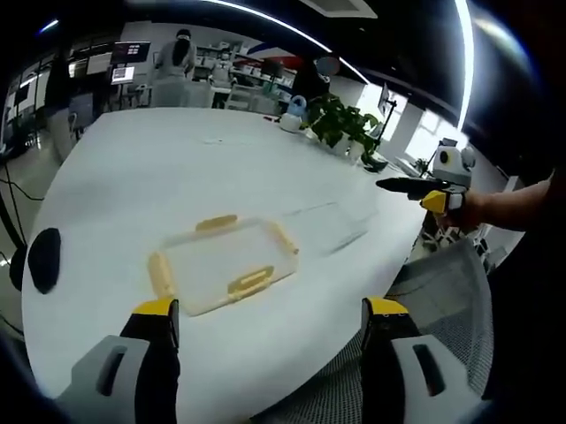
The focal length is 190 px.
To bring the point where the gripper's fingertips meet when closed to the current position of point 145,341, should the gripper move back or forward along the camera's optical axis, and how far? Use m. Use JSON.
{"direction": "back", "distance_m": 0.073}

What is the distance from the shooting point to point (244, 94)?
2488mm

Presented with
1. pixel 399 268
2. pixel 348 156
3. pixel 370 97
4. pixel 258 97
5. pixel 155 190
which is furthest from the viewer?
pixel 370 97

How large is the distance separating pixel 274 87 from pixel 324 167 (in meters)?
4.266

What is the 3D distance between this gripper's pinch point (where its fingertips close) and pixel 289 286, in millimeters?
116

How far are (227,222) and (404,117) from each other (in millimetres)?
5803

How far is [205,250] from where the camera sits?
231mm

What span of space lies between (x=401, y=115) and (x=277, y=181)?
5651 mm

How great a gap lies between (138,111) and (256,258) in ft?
3.103

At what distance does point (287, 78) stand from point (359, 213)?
458.1 cm

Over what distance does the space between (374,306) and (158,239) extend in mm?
250

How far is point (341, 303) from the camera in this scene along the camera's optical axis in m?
0.230

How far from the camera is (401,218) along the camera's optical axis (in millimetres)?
549

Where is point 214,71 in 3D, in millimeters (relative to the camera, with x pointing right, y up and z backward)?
(-1523, 3425, -3338)

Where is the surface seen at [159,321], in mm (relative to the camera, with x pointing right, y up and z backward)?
(-59, -53, -68)

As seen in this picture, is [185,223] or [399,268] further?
[399,268]

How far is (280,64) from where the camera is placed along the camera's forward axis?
3461mm

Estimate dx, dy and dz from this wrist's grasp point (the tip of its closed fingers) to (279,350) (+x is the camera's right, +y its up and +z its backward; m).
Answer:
(0.005, -0.093, -0.035)

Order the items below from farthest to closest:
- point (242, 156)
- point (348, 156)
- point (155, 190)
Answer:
point (348, 156) → point (242, 156) → point (155, 190)

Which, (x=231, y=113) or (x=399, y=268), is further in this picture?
(x=231, y=113)

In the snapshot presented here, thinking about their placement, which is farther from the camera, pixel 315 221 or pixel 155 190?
pixel 315 221

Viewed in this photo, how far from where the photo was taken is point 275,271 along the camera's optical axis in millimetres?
242

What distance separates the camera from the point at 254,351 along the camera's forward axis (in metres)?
0.151

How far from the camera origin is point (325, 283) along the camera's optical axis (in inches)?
9.89

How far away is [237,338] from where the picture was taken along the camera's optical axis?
15.7 centimetres

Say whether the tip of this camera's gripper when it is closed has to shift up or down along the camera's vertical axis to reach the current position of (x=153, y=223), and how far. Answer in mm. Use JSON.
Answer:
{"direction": "up", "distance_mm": 36}

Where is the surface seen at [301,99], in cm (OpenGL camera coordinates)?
(12.5, 61.7, -87.1)
